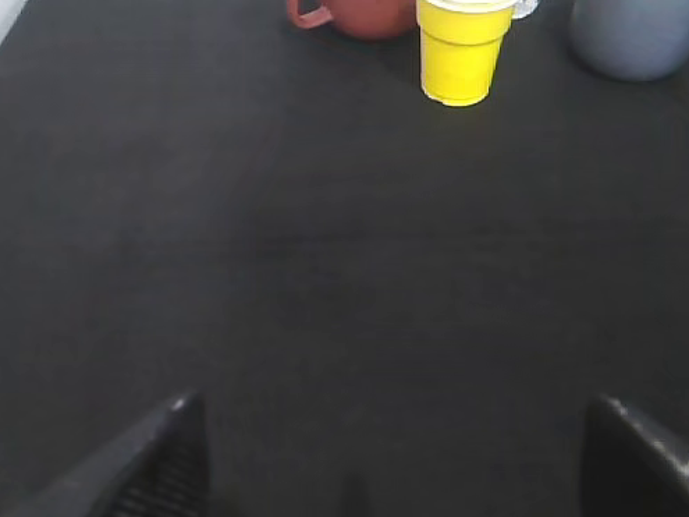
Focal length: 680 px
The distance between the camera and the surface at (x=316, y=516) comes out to 283 millimetres.
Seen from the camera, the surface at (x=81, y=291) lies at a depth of 364 millimetres.
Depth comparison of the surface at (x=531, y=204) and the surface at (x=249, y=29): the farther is the surface at (x=249, y=29).
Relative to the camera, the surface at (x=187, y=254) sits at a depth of 379 millimetres.
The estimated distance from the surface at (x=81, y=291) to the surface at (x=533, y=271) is 238 millimetres.
